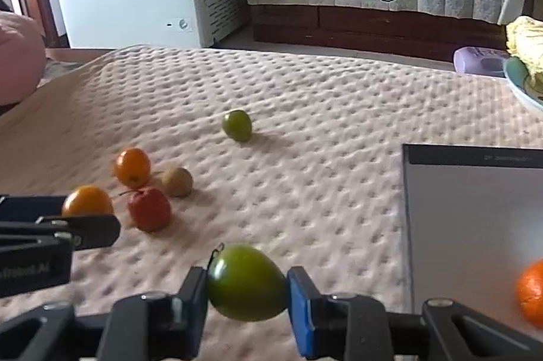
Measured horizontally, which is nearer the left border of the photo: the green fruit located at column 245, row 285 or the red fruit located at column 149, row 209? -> the red fruit
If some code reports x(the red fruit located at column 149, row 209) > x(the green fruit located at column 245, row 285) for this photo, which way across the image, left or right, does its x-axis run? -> left
